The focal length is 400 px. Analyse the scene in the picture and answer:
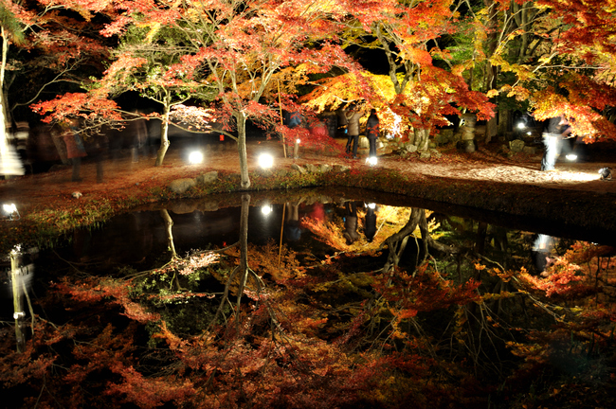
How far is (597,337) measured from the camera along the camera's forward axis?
4.54 m

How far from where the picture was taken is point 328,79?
523 inches

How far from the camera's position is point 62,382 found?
4074mm

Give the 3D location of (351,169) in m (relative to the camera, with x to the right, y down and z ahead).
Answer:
(1.36, -1.09, 12.72)

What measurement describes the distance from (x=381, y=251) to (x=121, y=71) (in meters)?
8.27

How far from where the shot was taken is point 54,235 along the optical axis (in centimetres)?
809

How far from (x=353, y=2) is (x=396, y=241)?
17.5 feet

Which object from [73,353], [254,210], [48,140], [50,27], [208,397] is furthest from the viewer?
[48,140]

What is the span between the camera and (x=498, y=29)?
49.5 feet

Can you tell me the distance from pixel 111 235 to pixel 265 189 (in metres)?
4.74

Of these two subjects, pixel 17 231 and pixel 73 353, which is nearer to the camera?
pixel 73 353

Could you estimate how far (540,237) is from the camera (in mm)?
7754

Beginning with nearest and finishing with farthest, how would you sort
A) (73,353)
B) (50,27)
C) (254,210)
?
(73,353) → (254,210) → (50,27)

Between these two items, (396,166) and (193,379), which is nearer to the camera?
(193,379)

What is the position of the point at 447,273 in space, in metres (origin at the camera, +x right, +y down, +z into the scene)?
(2.32, 1.14, 6.67)

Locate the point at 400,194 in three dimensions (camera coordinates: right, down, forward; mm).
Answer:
(2584, -278, 11250)

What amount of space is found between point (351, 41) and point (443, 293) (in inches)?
434

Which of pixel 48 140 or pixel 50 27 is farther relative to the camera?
pixel 48 140

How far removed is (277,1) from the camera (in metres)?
8.78

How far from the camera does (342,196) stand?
11539 mm

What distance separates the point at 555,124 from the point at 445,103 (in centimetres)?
318

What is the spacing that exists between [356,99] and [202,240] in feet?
25.9

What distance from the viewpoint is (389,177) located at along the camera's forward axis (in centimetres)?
1155
